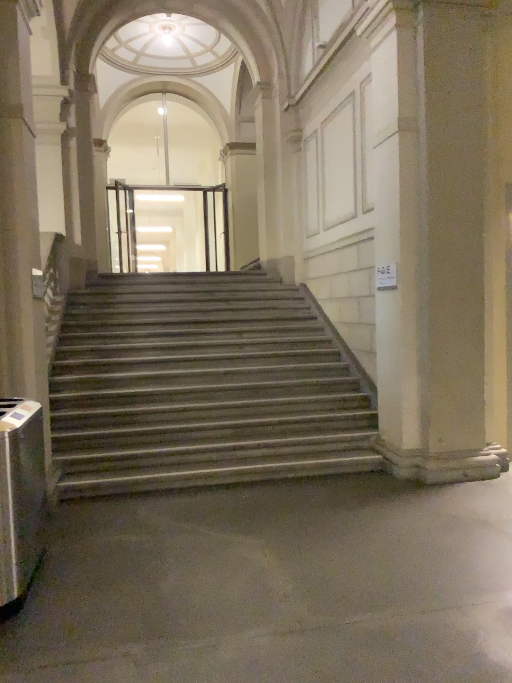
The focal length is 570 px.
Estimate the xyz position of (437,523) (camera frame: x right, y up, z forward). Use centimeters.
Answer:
(127, -129, 400)

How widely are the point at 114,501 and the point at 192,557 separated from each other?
130 centimetres

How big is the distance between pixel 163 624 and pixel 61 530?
1.53 metres

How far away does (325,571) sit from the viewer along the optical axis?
3.36 metres

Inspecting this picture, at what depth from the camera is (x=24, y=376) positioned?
14.8 ft

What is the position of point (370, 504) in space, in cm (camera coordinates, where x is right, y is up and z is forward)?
(88, -128, 442)

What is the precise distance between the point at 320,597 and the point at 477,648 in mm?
818

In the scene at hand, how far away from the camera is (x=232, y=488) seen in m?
4.86

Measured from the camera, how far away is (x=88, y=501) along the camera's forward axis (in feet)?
15.2

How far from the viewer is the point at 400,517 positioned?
13.5 feet

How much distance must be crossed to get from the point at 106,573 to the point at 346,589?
4.66ft

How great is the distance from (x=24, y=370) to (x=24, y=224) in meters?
1.16

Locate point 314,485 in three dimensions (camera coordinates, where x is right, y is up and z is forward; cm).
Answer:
(50, -126, 492)

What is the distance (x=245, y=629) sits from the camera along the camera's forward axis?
279cm

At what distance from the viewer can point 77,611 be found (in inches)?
118

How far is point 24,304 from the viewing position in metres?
4.47

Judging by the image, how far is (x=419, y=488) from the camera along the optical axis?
475cm
